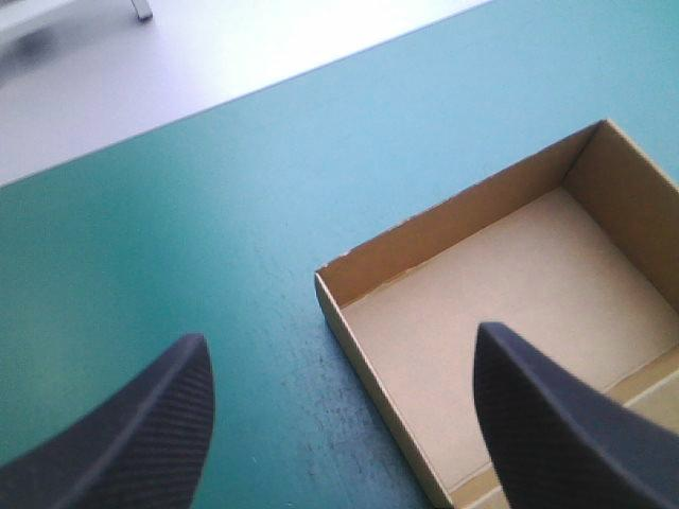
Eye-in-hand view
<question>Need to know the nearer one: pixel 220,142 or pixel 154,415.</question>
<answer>Pixel 154,415</answer>
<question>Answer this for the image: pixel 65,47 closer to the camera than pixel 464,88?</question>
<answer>No</answer>
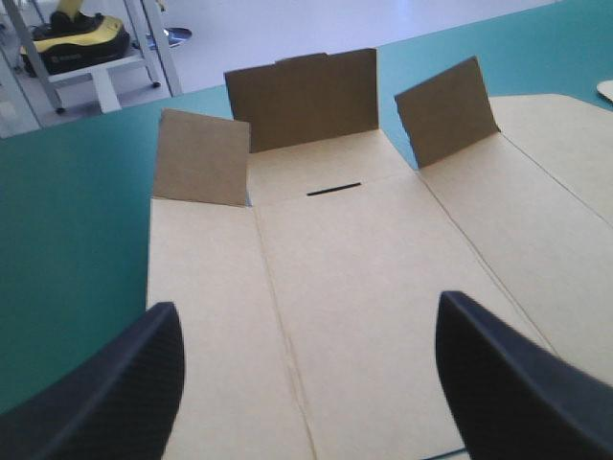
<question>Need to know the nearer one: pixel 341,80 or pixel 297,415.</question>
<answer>Pixel 297,415</answer>
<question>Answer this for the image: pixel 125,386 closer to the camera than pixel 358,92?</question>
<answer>Yes</answer>
